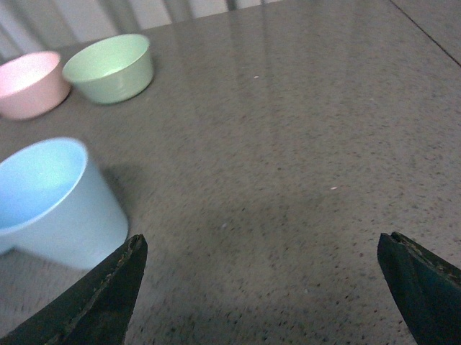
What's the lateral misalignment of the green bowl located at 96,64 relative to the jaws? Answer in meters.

left: 0.206 m

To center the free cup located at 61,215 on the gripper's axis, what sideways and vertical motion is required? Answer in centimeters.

left: 10.8 cm, then down: 3.4 cm

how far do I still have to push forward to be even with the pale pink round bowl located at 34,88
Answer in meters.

0.300 m

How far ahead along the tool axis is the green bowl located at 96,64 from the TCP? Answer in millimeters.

366 mm

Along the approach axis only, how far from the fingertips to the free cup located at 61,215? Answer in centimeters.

5.7 cm

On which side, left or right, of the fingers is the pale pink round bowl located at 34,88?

left

